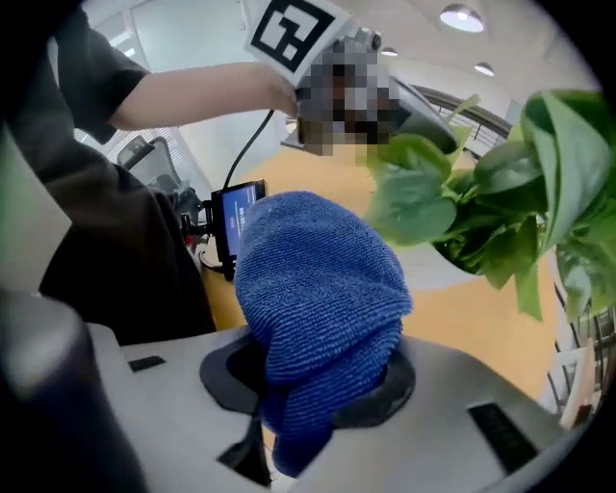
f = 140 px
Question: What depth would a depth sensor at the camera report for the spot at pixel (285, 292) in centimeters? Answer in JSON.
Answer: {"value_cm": 6.7}

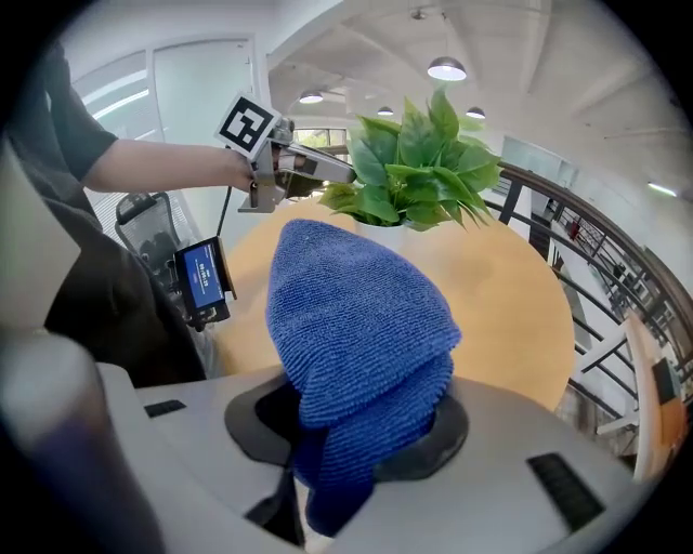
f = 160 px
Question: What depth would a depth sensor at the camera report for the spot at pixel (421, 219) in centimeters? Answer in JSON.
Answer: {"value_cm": 20.3}

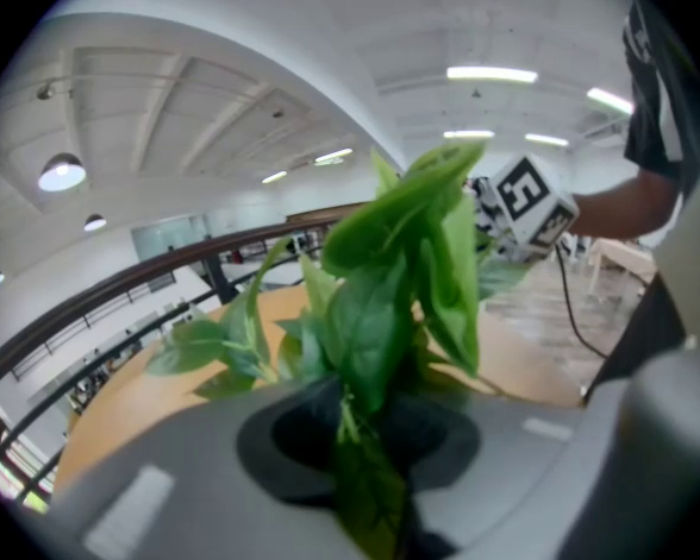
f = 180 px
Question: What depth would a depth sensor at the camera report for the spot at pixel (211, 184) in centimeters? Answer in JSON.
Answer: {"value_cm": 396.6}

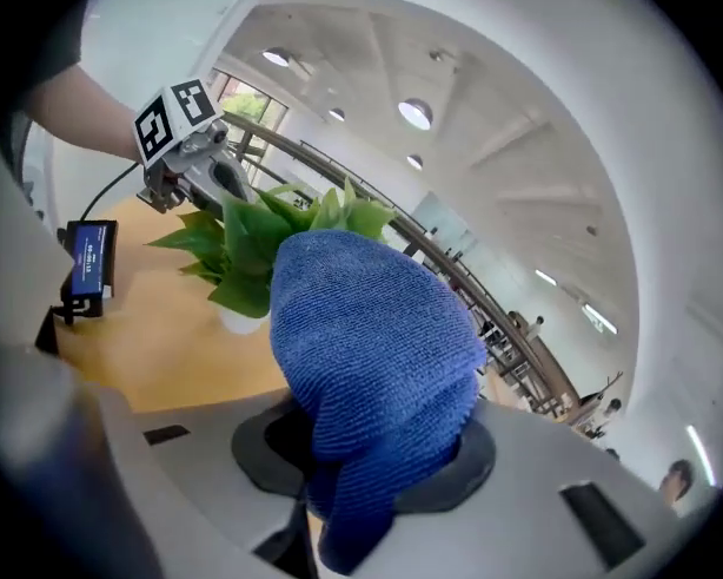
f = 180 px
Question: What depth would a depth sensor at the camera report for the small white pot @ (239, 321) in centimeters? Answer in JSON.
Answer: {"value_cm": 24.0}

